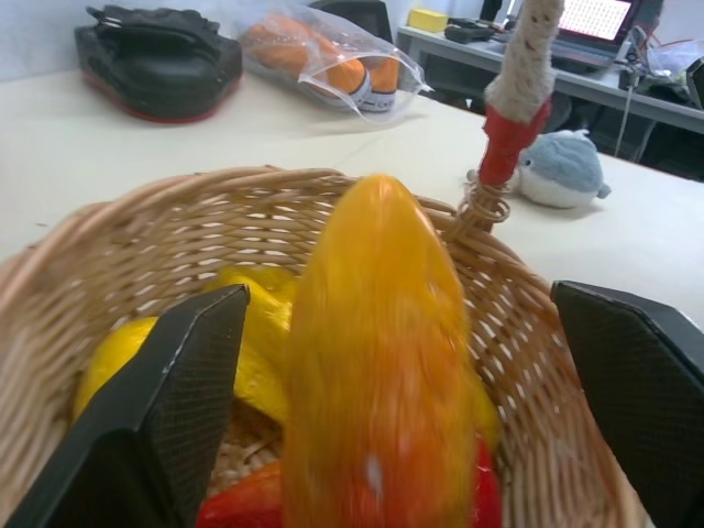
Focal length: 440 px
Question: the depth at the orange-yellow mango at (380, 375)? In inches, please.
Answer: 3.5 inches

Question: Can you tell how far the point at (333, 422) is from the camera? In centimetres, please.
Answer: 9.0 centimetres

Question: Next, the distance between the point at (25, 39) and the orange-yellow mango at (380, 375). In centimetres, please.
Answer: 63.0 centimetres

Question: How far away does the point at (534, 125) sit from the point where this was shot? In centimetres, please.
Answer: 15.2 centimetres

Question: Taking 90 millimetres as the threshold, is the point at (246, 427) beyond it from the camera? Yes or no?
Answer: yes

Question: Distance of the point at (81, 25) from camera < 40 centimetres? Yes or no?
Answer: no

